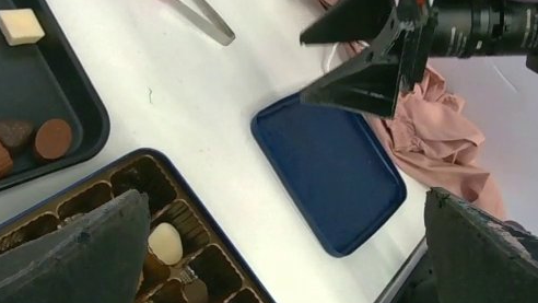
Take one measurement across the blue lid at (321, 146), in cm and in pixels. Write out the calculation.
Actual size ≈ 19.3 cm
Edge pixels: (290, 96), (374, 232)
Size in the image = √((374 - 290)² + (232 - 96)²) = 160 px
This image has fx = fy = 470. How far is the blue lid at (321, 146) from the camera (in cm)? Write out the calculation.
Distance from the camera = focal length × actual size / size in the image = 470 × 19.3 / 160 = 56.7 cm
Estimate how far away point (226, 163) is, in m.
0.476
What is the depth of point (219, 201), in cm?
45.1
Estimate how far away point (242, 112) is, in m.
0.522
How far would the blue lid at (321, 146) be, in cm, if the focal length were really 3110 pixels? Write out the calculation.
Distance from the camera = focal length × actual size / size in the image = 3110 × 19.3 / 160 = 375.1 cm
